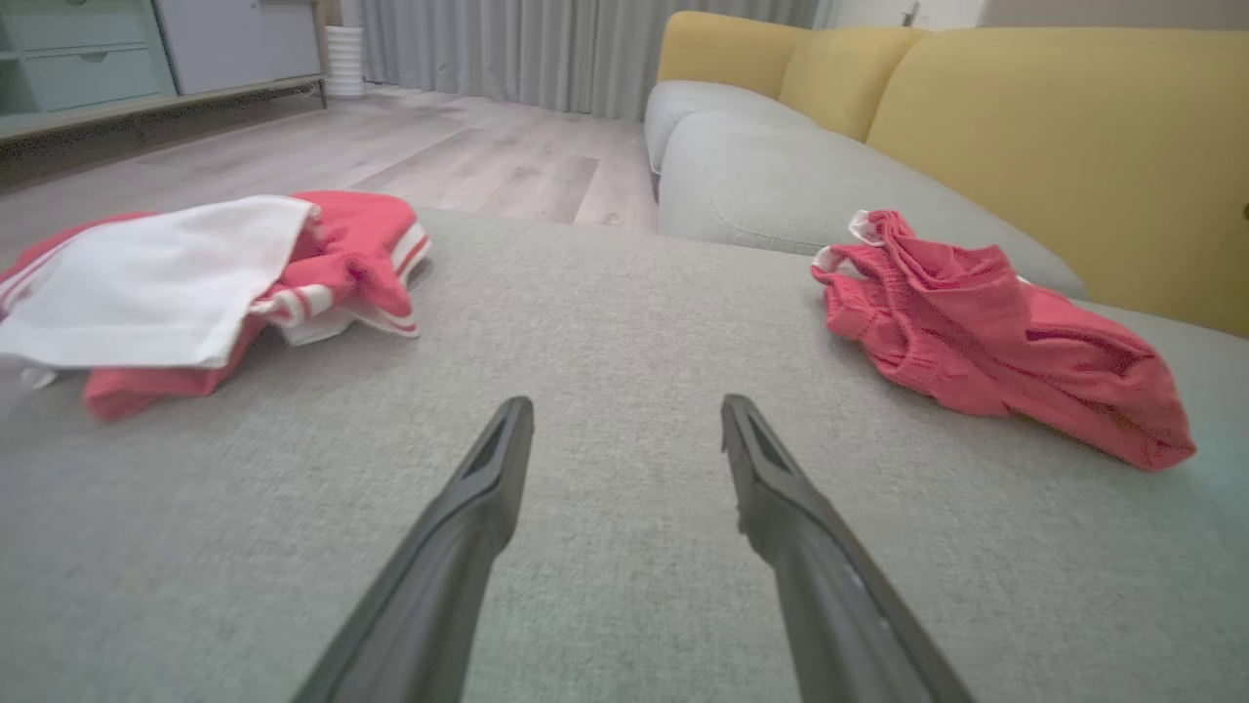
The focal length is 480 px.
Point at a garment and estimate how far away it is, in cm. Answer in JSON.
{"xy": [996, 331], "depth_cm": 21.2}
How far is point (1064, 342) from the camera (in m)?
0.206
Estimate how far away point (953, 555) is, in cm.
17.4
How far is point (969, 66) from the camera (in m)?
1.050
